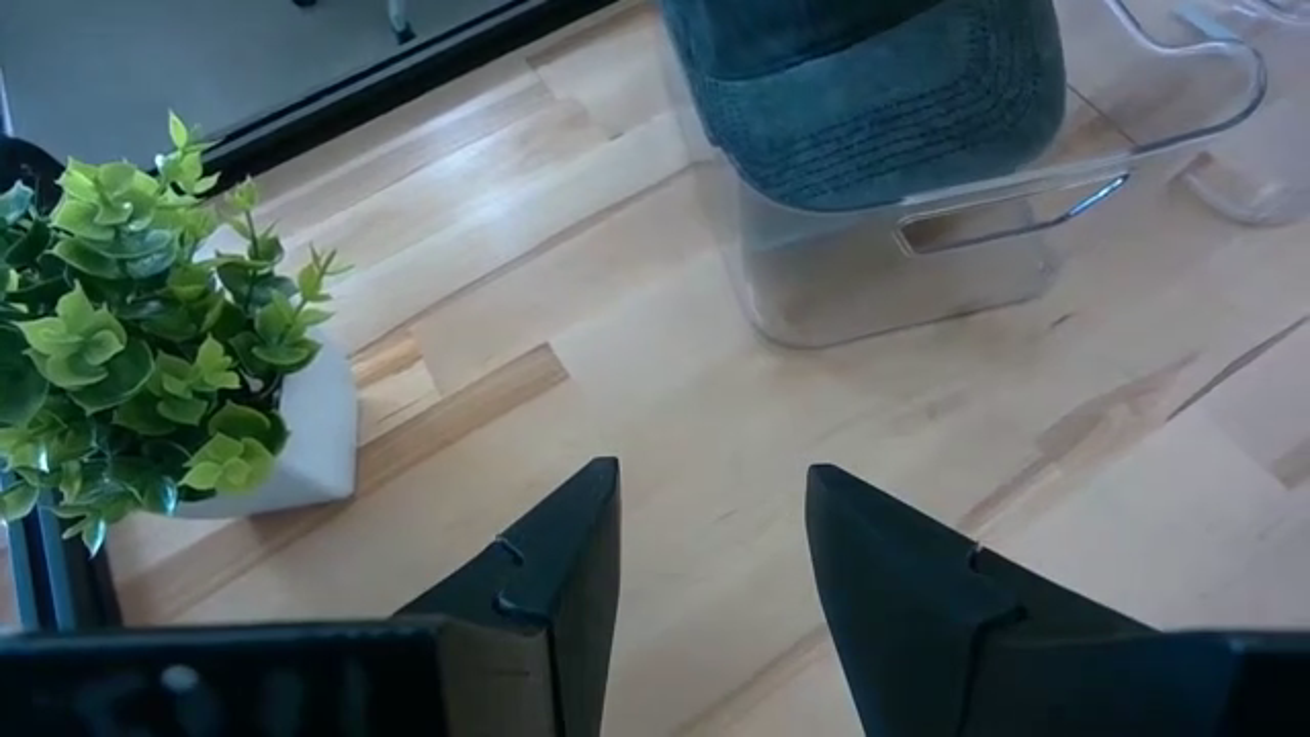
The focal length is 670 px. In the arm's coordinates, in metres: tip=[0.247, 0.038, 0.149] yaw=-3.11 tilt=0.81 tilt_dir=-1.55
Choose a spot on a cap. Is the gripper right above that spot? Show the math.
Cap: at (862, 80)
Spot straight below the gripper: (686, 611)
Gap right in the image: about 0.063 m
Gap up in the image: about 0.170 m
Image right, in the arm's axes = (cos(yaw), sin(yaw)) = (cos(-3.11), sin(-3.11)) = (-1.000, -0.032)
Image up, in the arm's axes = (-sin(yaw), cos(yaw)) = (0.032, -1.000)
Move = gap right * image right + gap up * image up = 0.063 * (-1.000, -0.032) + 0.170 * (0.032, -1.000) = (-0.058, -0.172) m
New position = tip + move = (0.247, 0.038) + (-0.058, -0.172) = (0.189, -0.134) m
Distance to move = sqrt((-0.058)^2 + (-0.172)^2) = 0.182 m
Lined up (within 0.02 m)? 0.182 >= 0.02, so no
